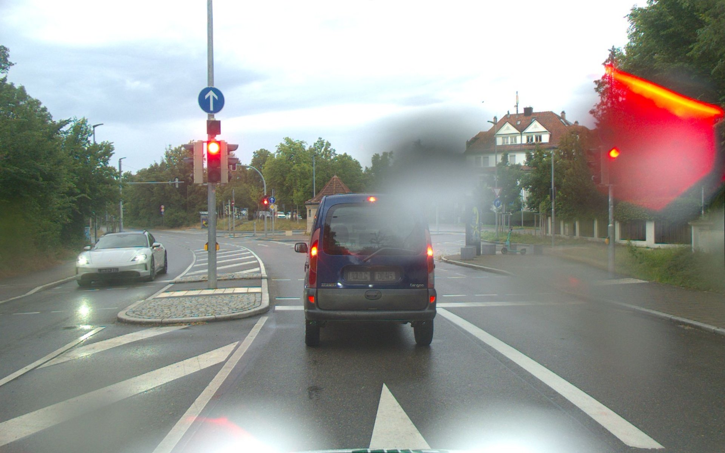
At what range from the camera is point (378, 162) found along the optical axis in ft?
256

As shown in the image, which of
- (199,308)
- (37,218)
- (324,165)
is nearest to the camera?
(199,308)

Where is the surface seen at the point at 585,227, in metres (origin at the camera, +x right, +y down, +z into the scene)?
(15.99, 0.35, 44.83)

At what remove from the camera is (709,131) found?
14152 mm

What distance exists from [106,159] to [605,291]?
3458cm

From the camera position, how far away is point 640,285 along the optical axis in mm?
13438

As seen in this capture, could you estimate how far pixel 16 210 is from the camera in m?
22.9

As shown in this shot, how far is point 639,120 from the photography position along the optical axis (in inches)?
669

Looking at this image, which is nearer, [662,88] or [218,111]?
[218,111]

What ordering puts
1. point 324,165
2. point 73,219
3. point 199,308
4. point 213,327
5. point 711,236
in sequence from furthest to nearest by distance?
point 324,165
point 73,219
point 711,236
point 199,308
point 213,327

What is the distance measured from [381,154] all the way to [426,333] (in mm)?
72325

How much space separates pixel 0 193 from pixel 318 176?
56839 mm

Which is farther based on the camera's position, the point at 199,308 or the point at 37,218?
the point at 37,218

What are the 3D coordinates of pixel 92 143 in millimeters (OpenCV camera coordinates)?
(-17894, -4919, 39490)

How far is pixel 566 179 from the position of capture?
45847 millimetres

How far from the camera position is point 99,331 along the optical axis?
9.11 meters

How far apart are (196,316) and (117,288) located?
776 centimetres

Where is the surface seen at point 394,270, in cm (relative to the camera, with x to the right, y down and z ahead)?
(31, 53, 715)

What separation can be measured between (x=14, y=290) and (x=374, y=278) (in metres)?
12.4

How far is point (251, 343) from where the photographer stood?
7.68 m

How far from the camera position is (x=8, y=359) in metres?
7.34

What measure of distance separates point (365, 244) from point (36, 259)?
2144 cm

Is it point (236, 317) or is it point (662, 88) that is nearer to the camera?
point (236, 317)
